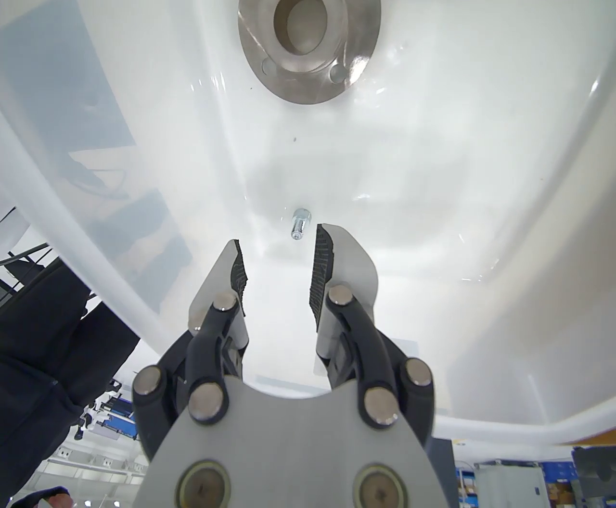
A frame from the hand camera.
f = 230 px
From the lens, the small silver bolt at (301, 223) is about 16 centimeters away.
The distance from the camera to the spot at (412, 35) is 9 centimeters.
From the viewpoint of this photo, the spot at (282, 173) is 14 centimeters away.
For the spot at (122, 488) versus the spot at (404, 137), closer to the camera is the spot at (404, 137).
